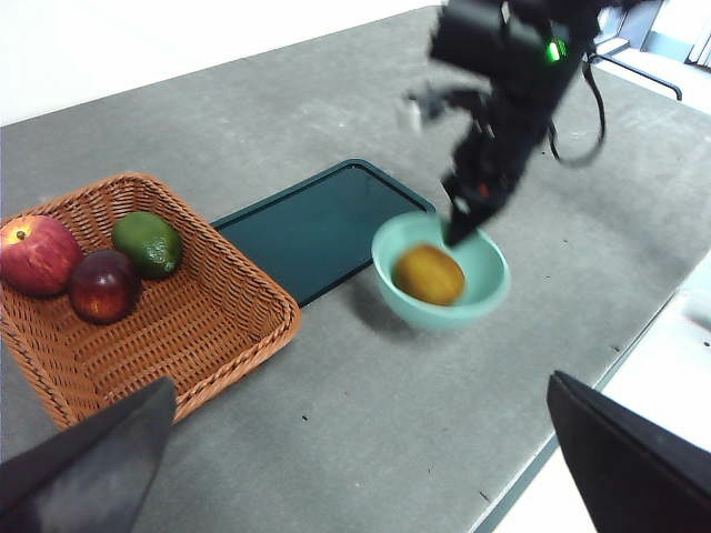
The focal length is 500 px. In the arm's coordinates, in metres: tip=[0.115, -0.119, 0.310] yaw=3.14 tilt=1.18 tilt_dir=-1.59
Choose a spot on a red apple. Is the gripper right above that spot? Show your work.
Red apple: pixel (39, 252)
Where the gripper would land: below the image
Offset right in the image: about -0.279 m
Offset up in the image: about 0.271 m
Image right, in the arm's axes = (cos(yaw), sin(yaw)) = (cos(3.14), sin(3.14)) = (-1.000, 0.002)
Image up, in the arm's axes = (-sin(yaw), cos(yaw)) = (-0.002, -1.000)
Move = offset right * image right + offset up * image up = -0.279 * (-1.000, 0.002) + 0.271 * (-0.002, -1.000) = (0.278, -0.272) m
Goal = tip + move = (0.115, -0.119) + (0.278, -0.272) = (0.393, -0.391) m
Length of the move = sqrt(0.278^2 + (-0.272)^2) = 0.389 m
Lined up (within 0.02 m)? 0.389 >= 0.02, so no
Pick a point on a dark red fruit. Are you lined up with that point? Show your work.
Dark red fruit: pixel (103, 287)
Where the gripper would land: below the image
Offset right in the image: about -0.218 m
Offset up in the image: about 0.245 m
Image right, in the arm's axes = (cos(yaw), sin(yaw)) = (cos(3.14), sin(3.14)) = (-1.000, 0.002)
Image up, in the arm's axes = (-sin(yaw), cos(yaw)) = (-0.002, -1.000)
Move = offset right * image right + offset up * image up = -0.218 * (-1.000, 0.002) + 0.245 * (-0.002, -1.000) = (0.218, -0.245) m
Goal = tip + move = (0.115, -0.119) + (0.218, -0.245) = (0.333, -0.364) m
Length of the move = sqrt(0.218^2 + (-0.245)^2) = 0.328 m
Lined up (within 0.02 m)? 0.328 >= 0.02, so no
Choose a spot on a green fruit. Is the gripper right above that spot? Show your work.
Green fruit: pixel (148, 243)
Where the gripper would land: below the image
Offset right in the image: about -0.197 m
Offset up in the image: about 0.303 m
Image right, in the arm's axes = (cos(yaw), sin(yaw)) = (cos(3.14), sin(3.14)) = (-1.000, 0.002)
Image up, in the arm's axes = (-sin(yaw), cos(yaw)) = (-0.002, -1.000)
Move = offset right * image right + offset up * image up = -0.197 * (-1.000, 0.002) + 0.303 * (-0.002, -1.000) = (0.196, -0.303) m
Goal = tip + move = (0.115, -0.119) + (0.196, -0.303) = (0.311, -0.422) m
Length of the move = sqrt(0.196^2 + (-0.303)^2) = 0.361 m
Lined up (within 0.02 m)? 0.361 >= 0.02, so no
